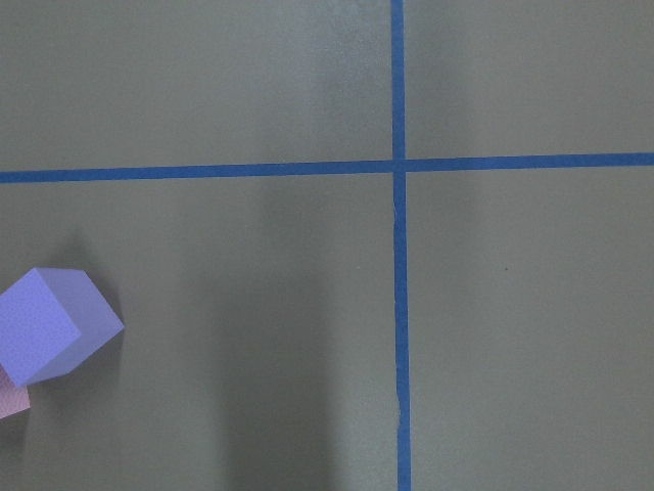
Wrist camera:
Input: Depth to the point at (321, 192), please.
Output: roughly 15.1 inches
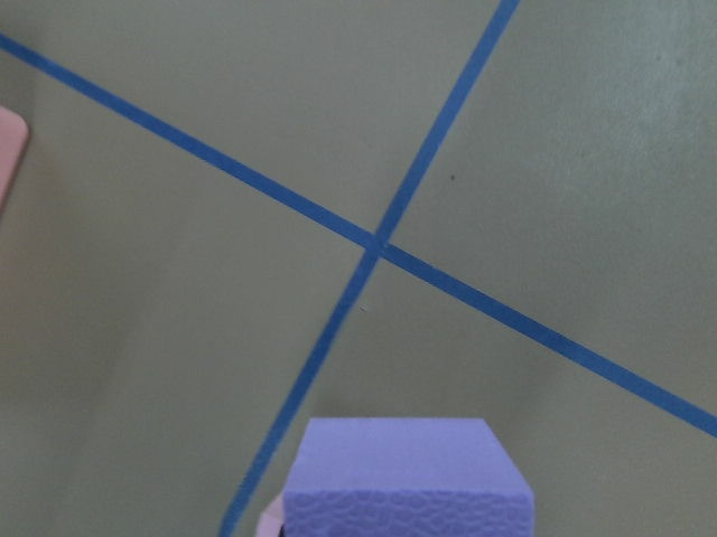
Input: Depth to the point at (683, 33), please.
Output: roughly 12.6 inches
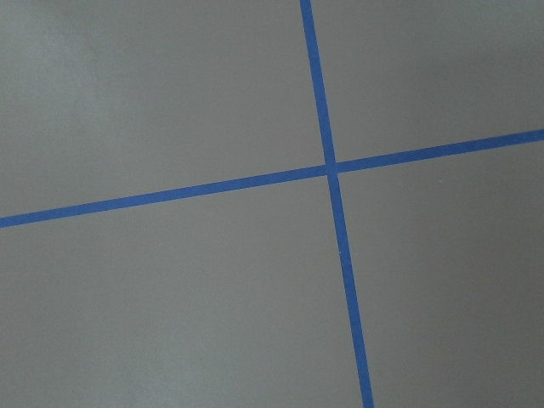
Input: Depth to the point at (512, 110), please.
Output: roughly 14.0 inches
